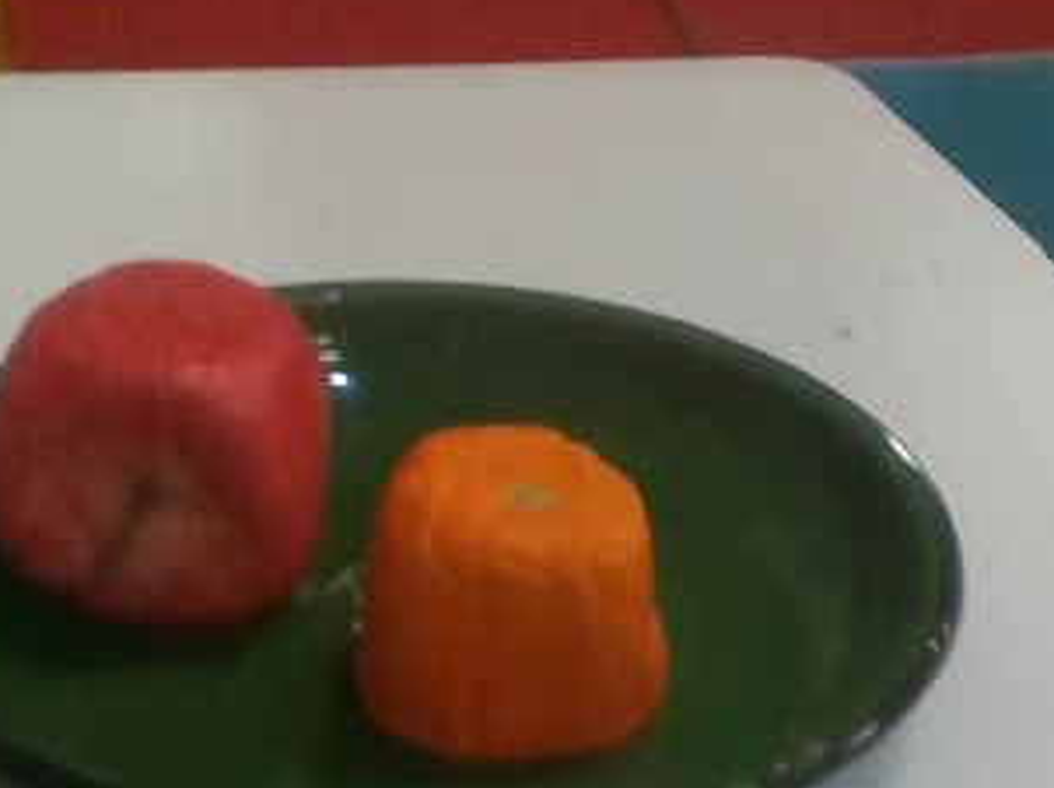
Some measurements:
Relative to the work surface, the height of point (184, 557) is 23 mm.
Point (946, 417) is 0 mm above the work surface.
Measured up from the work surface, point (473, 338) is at 24 mm.
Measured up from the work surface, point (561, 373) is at 20 mm.
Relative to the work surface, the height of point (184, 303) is 65 mm.
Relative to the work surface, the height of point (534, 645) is 32 mm.
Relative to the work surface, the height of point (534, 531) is 49 mm.
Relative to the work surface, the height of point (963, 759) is 0 mm.
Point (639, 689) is 18 mm above the work surface.
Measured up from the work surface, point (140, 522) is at 30 mm.
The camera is 252 mm above the work surface.
